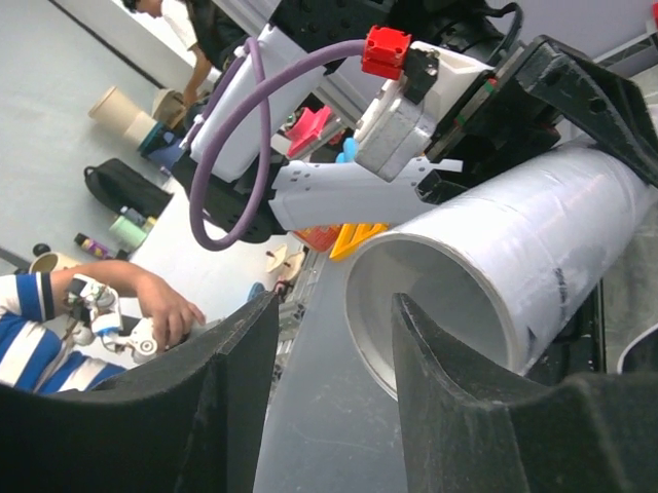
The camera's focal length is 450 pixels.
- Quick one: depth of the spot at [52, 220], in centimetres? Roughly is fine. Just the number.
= 253
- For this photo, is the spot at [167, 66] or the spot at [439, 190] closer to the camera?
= spot at [439, 190]
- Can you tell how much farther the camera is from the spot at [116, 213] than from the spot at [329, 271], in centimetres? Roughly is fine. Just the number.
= 184
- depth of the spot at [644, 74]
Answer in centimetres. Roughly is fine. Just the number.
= 51
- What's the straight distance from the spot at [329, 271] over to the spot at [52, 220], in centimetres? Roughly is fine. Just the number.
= 228
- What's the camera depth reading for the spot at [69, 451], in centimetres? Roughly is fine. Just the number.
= 5
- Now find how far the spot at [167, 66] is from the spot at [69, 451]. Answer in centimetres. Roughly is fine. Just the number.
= 345
